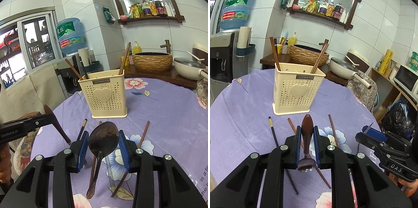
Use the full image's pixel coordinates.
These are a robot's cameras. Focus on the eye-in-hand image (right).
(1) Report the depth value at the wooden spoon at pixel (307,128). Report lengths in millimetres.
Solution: Approximately 120 millimetres.
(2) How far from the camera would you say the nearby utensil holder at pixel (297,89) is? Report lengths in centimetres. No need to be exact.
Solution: Looks like 27 centimetres.
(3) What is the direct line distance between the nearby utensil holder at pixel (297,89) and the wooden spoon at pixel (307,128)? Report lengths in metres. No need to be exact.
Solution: The distance is about 0.17 metres.
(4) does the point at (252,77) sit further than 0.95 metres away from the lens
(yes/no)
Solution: no
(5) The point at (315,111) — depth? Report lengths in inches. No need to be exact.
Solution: Depth: 15 inches.
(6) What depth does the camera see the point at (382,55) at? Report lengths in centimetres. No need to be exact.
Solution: That's 104 centimetres.
